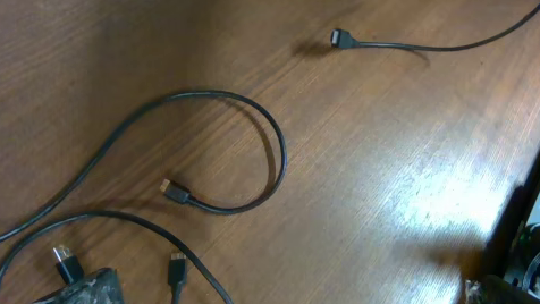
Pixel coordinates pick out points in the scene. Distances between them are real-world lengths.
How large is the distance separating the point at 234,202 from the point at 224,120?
0.286ft

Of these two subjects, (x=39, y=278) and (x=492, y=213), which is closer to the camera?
(x=39, y=278)

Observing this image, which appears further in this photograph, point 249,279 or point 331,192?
point 331,192

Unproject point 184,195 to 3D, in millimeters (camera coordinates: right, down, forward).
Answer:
(-78, 40, 347)

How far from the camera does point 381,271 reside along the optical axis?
1.196ft

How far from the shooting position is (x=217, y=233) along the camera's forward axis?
348 mm

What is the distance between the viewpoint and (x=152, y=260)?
1.080 ft

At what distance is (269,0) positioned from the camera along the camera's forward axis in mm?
462

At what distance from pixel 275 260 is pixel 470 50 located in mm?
409

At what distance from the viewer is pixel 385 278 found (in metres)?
0.36

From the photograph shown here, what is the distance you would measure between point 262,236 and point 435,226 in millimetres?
196

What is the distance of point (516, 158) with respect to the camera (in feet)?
1.49

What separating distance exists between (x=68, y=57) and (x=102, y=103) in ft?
0.20

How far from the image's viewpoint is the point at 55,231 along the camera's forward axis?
324 mm

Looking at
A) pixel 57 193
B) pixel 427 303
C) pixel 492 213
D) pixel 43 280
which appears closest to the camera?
pixel 43 280

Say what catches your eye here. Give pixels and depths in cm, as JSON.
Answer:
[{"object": "small plug", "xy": [175, 193], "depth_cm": 34.7}]

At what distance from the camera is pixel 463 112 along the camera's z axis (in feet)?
1.52

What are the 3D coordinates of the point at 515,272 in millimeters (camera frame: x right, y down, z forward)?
(259, 128, 360)
